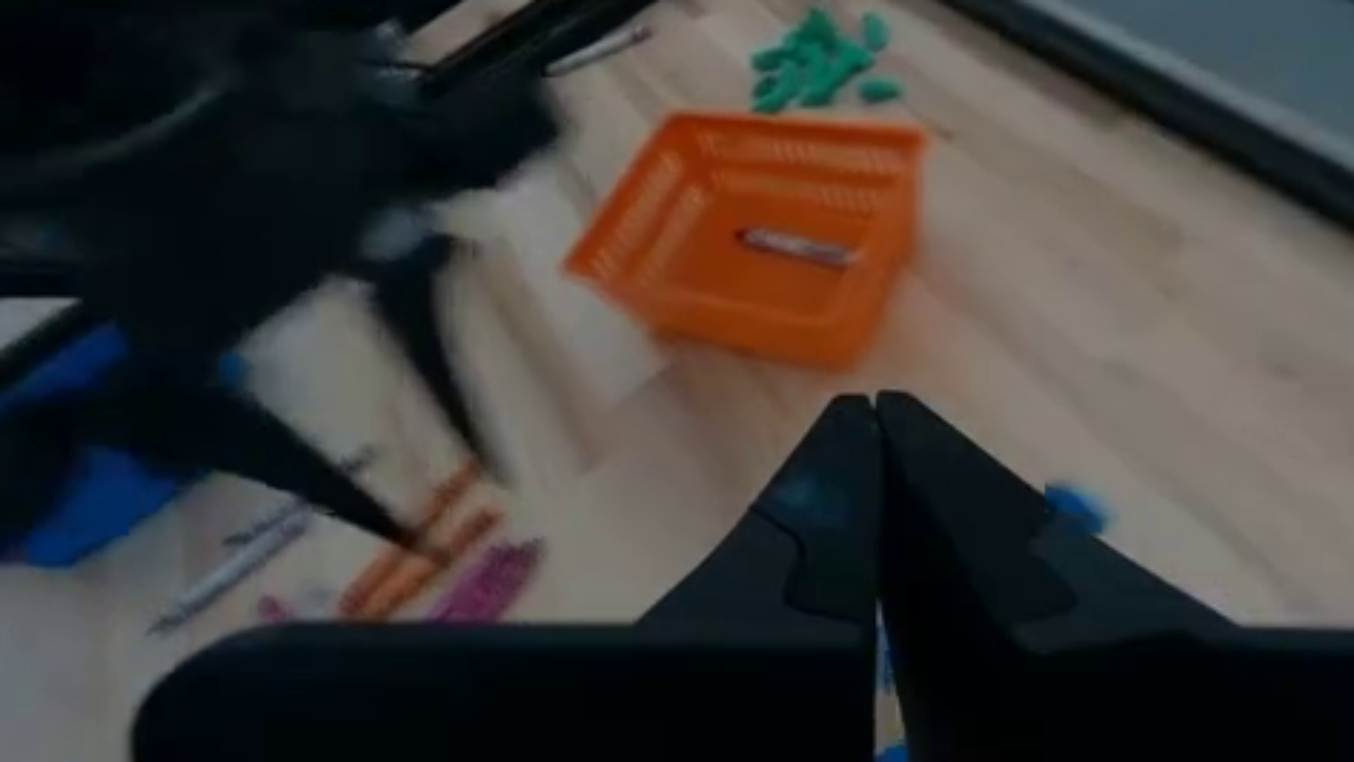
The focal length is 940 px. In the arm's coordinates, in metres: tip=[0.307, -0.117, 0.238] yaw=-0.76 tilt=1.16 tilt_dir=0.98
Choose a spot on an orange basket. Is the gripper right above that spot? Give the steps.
Orange basket: pixel (734, 173)
Going straight down, the gripper lands: below the picture
Gap right in the picture ≈ -0.113 m
Gap up in the picture ≈ 0.325 m
Picture right, in the arm's axes = (cos(yaw), sin(yaw)) = (cos(-0.76), sin(-0.76)) = (0.725, -0.689)
Picture up, in the arm's axes = (-sin(yaw), cos(yaw)) = (0.689, 0.725)
Move = gap right × picture right + gap up × picture up = -0.113 × (0.725, -0.689) + 0.325 × (0.689, 0.725) = (0.142, 0.313) m
Target = tip + move = (0.307, -0.117) + (0.142, 0.313) = (0.449, 0.196) m
Distance to move = √(0.142² + 0.313²) = 0.344 m
Lined up (within 0.02 m)? 0.344 ≥ 0.02, so no
